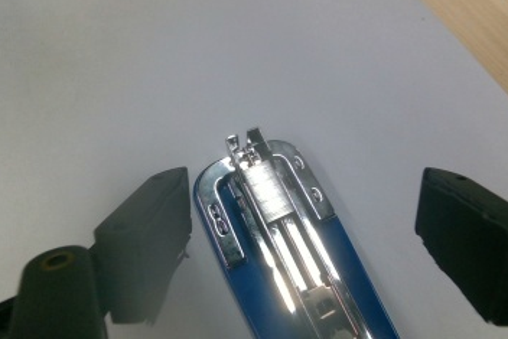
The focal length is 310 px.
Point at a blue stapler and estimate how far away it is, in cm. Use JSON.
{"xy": [302, 287], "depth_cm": 11.3}
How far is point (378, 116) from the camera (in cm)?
18.0
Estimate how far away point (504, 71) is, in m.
0.23
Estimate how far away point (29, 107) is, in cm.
17.2
